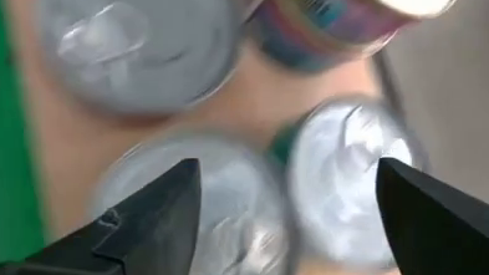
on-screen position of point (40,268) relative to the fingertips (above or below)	below
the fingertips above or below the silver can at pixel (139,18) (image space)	below
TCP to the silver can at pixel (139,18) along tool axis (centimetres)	7.4
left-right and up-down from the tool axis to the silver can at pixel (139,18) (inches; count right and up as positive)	(-2.4, 1.3)
